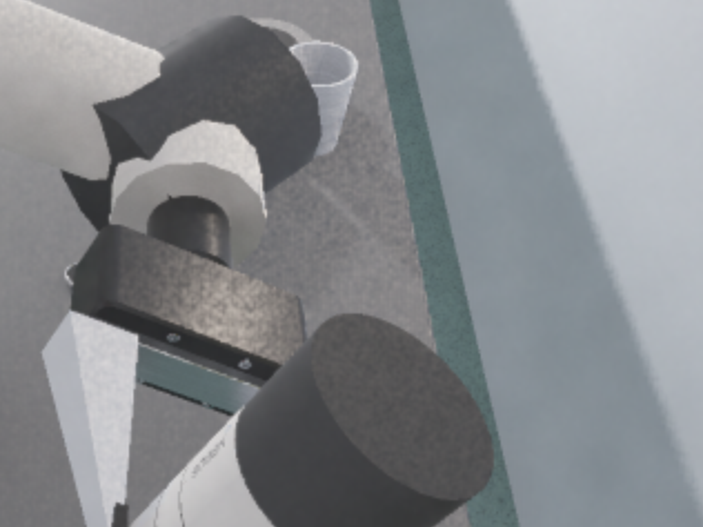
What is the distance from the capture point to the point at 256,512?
282 mm

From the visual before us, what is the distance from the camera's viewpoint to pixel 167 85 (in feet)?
1.58

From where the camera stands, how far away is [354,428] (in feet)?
0.87

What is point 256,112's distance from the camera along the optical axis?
0.50 meters

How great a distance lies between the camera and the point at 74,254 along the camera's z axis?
0.83m

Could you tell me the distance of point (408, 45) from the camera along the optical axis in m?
2.22
